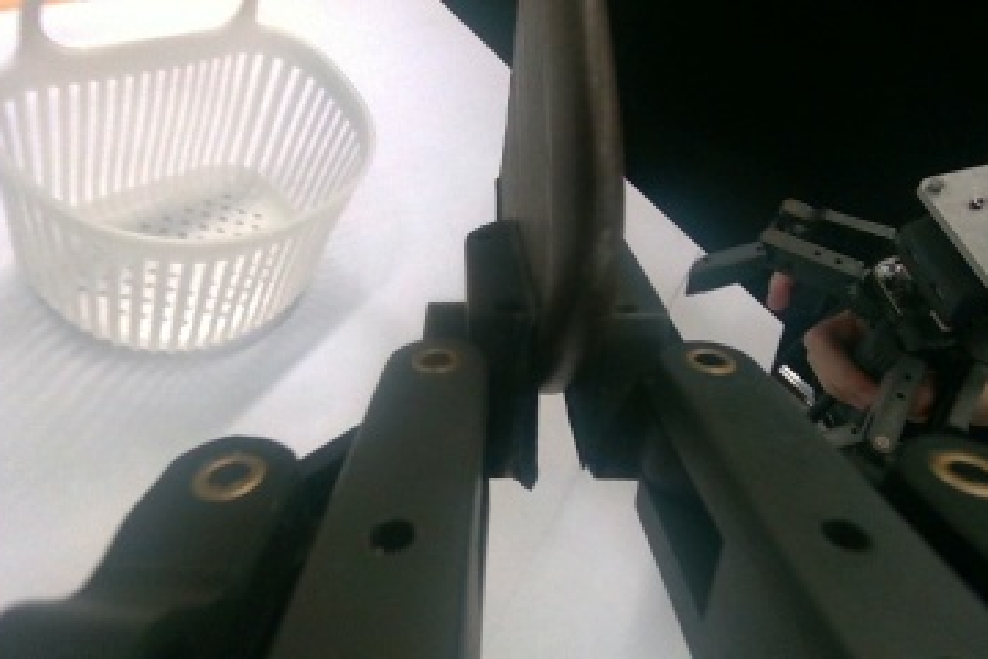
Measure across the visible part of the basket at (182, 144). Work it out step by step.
True span ≈ 12.4 cm
Opposite edges: (174, 37), (174, 350)
Span in the image = 350 - 37 = 313 px
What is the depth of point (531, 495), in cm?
32.0
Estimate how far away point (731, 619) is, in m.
0.062
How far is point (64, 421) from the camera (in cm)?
22.8
